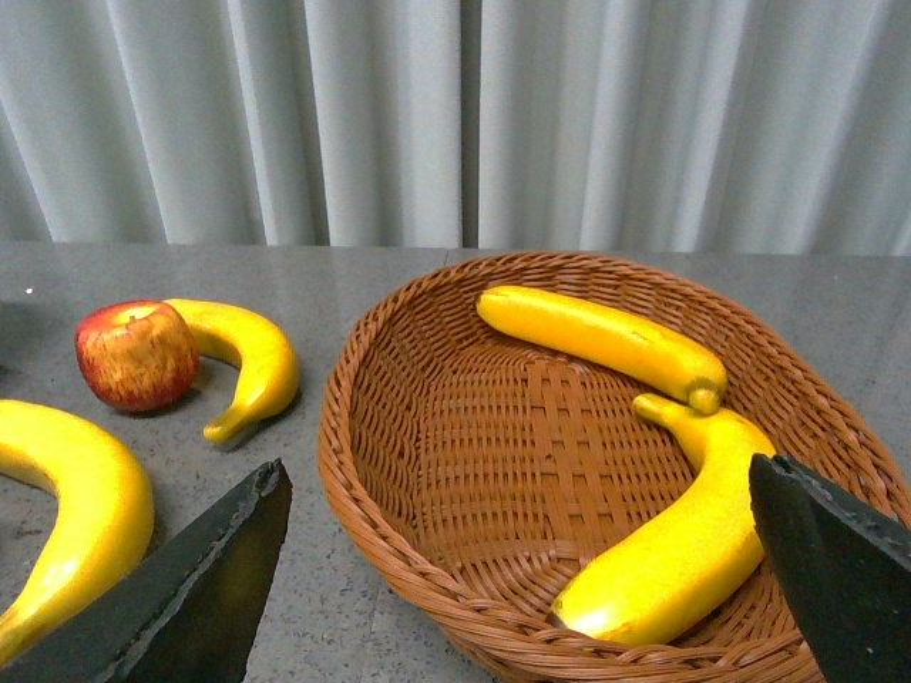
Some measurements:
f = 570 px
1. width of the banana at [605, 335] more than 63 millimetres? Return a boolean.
false
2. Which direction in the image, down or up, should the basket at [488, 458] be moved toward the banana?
up
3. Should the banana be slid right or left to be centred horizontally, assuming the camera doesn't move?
left
